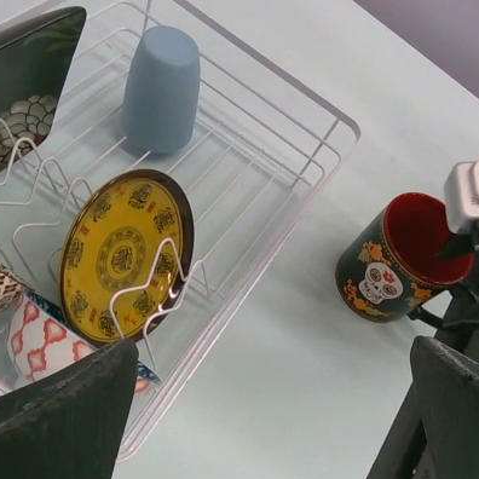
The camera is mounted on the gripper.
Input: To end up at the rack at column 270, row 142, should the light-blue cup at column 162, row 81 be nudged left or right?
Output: Right
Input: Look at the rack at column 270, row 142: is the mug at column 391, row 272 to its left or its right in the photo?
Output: Right
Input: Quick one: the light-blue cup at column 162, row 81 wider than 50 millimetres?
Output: Yes
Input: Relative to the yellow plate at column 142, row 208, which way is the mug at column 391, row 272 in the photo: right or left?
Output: Right
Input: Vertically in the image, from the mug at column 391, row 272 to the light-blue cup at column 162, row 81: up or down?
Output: Up
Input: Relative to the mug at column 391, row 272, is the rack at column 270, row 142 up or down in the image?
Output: Up
